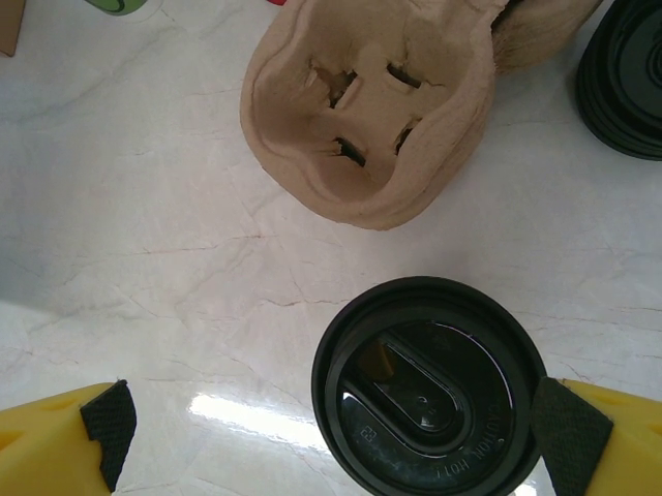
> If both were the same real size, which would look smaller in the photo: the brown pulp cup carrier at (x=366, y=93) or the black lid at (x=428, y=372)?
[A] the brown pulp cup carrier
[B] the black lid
[A]
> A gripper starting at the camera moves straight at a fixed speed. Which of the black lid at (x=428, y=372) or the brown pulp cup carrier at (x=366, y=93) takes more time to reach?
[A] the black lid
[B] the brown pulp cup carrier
[B]
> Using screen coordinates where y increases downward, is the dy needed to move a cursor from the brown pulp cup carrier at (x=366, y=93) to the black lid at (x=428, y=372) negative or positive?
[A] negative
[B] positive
[B]
